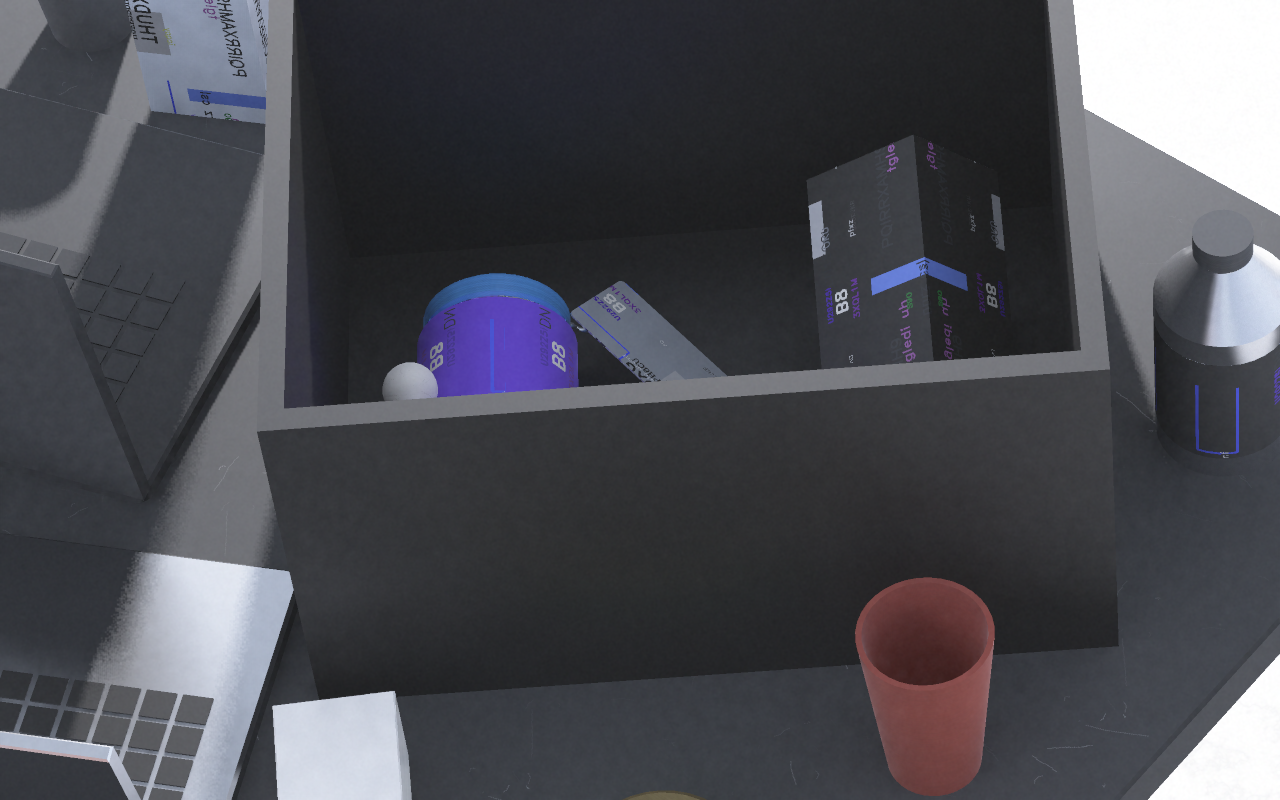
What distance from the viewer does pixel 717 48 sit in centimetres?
274.9

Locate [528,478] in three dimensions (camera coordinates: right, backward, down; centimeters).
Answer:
(-5.3, -255.7, 3.7)

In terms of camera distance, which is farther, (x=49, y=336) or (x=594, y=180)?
(x=594, y=180)

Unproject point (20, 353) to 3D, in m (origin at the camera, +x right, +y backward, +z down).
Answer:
(-0.309, -2.682, -0.023)

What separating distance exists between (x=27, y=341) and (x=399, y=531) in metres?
0.22

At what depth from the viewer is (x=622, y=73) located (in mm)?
2763

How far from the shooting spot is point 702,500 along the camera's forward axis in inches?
101.32

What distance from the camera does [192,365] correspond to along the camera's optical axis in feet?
9.26

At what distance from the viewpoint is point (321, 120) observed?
109.54 inches

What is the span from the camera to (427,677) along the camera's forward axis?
8.796 ft

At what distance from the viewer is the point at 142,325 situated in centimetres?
284.3

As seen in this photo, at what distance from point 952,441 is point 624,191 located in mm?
356

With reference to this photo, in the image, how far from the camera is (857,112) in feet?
9.15

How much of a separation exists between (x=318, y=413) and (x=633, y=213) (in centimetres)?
36.9

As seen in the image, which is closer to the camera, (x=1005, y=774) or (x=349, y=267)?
(x=1005, y=774)

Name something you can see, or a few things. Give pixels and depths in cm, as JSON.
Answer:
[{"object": "ball", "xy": [409, 383], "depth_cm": 269.6}]

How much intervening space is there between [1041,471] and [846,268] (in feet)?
0.63
